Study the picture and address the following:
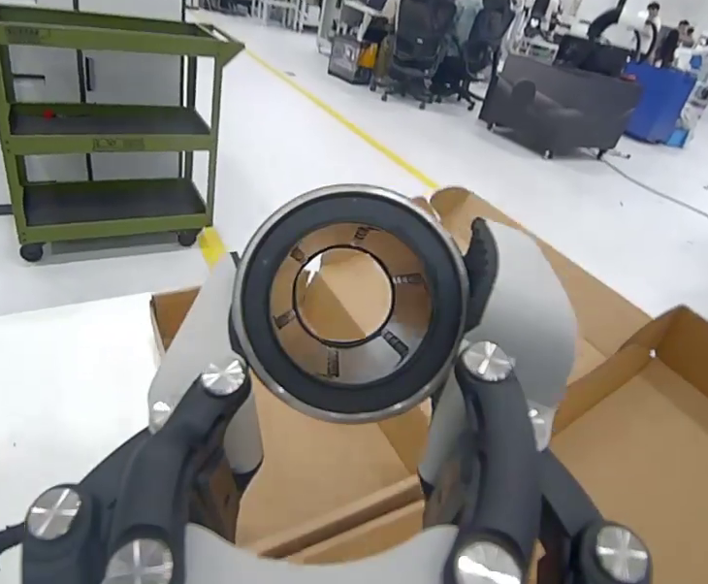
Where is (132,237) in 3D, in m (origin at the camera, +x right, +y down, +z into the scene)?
(-0.813, -0.202, 1.645)

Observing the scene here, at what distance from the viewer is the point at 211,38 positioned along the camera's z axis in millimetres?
1268

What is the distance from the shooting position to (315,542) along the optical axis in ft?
1.207

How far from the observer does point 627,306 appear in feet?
1.574

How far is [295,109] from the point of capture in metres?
2.825

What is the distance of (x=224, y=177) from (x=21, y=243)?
0.852 m

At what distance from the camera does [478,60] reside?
128.66 inches

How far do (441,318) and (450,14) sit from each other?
3515 millimetres

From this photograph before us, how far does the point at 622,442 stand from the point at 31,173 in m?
1.857

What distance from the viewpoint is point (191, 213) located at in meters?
1.594

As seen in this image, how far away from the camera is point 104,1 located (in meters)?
1.333

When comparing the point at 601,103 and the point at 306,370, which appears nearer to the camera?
the point at 306,370

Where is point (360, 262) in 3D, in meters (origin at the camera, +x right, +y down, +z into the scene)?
(0.006, -0.042, 0.627)

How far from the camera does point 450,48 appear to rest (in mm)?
3245

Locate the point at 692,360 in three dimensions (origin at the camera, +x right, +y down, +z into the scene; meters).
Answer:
(0.265, 0.054, 0.364)

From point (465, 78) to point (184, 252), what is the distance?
2688 millimetres

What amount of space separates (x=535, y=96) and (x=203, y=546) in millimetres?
3027

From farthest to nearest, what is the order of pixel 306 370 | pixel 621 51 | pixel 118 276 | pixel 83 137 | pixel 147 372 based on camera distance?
pixel 621 51, pixel 118 276, pixel 83 137, pixel 147 372, pixel 306 370

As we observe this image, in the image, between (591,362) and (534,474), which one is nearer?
(534,474)

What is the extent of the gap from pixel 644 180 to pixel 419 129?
135.8 centimetres

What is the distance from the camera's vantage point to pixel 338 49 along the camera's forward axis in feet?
11.590

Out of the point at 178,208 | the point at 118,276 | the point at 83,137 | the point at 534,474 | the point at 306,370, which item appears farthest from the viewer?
the point at 178,208

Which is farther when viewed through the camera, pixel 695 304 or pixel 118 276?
pixel 695 304
